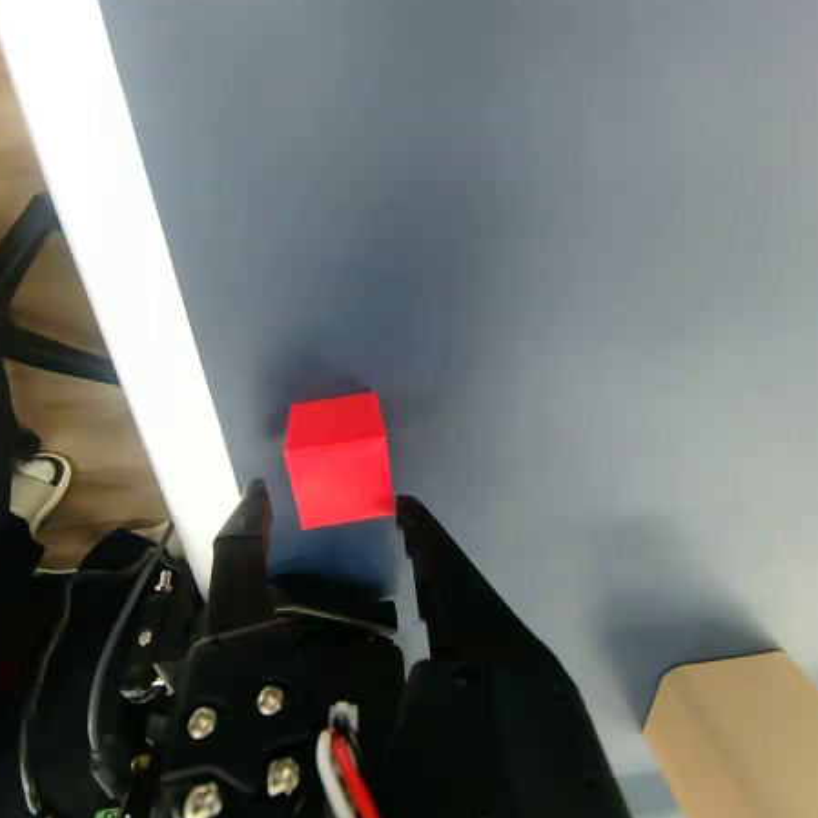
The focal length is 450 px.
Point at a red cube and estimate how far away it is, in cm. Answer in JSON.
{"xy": [336, 436], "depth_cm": 12.6}
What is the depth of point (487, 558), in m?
0.18
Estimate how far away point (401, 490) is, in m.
0.17
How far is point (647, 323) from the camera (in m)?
0.14
